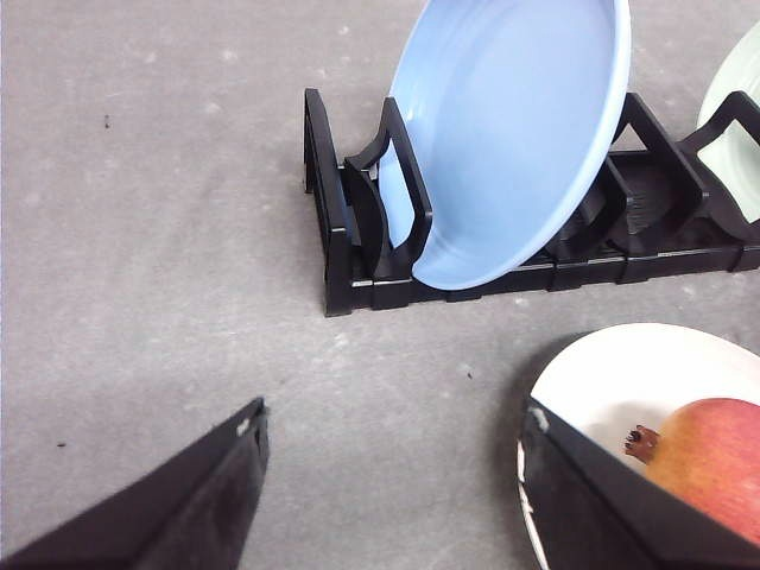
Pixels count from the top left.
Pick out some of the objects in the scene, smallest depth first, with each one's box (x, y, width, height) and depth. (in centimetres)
red pomegranate: [625, 398, 135, 147]; 24.2 cm
light blue plate: [380, 0, 251, 290]; 31.6 cm
black dish rack: [304, 89, 456, 227]; 39.4 cm

